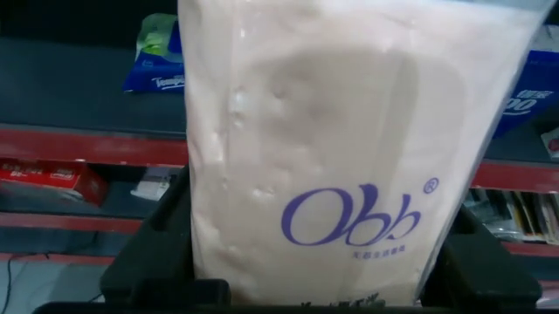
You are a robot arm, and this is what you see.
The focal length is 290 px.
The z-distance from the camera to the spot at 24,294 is 101.5cm.
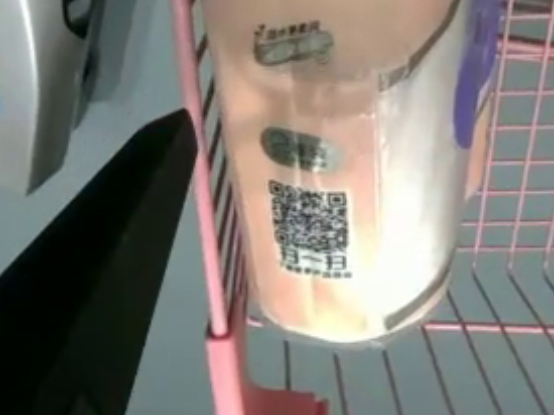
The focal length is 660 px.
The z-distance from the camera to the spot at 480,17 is 20.5cm.
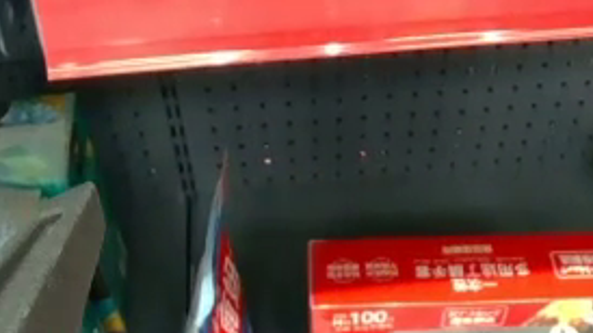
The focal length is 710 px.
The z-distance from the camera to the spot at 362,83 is 68.3cm.
